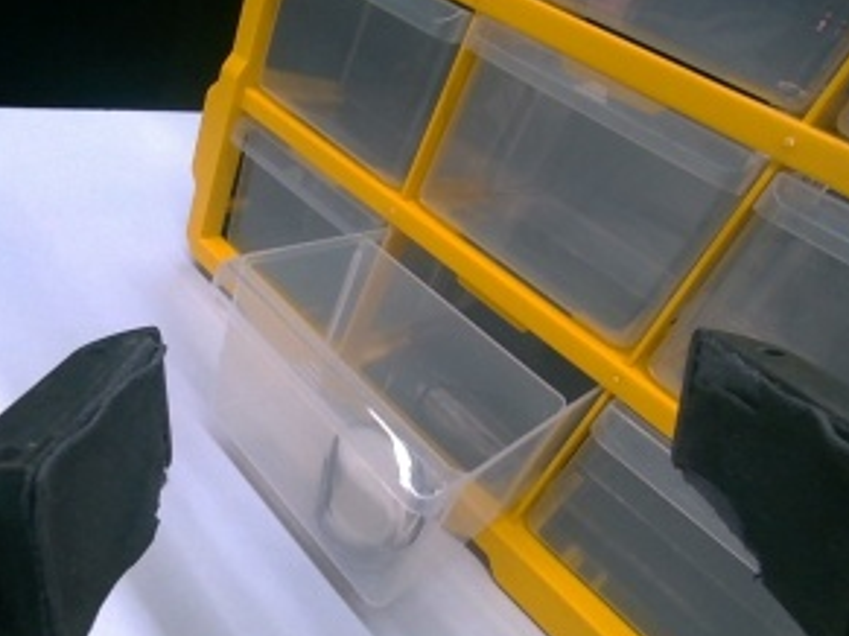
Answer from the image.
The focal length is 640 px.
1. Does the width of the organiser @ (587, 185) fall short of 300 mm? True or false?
True
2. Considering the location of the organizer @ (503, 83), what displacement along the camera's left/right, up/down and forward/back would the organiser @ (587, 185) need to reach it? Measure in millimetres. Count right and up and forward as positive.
[-28, 43, 14]
